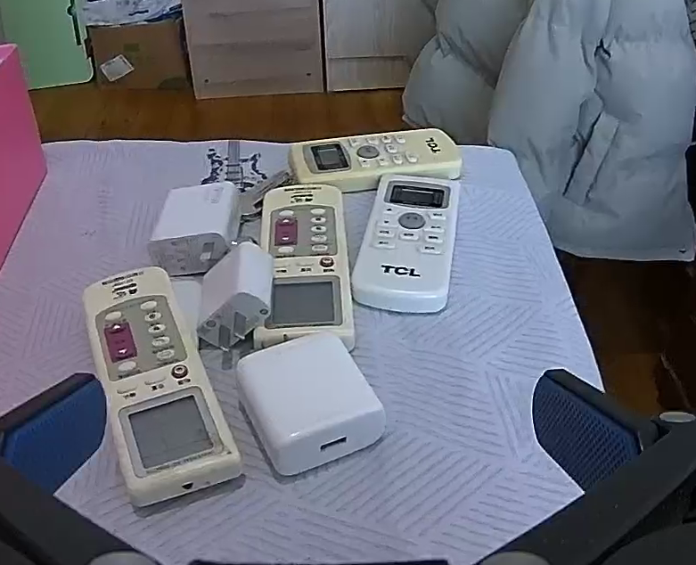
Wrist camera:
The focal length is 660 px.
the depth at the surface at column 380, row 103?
Close to 206.0 cm.
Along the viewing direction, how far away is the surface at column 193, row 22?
It's roughly 195.2 cm from the lens.
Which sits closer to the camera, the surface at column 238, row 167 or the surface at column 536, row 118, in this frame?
That would be the surface at column 238, row 167.
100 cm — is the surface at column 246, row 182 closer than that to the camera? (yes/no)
Yes
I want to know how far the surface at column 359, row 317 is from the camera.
It's roughly 35.8 cm from the lens.
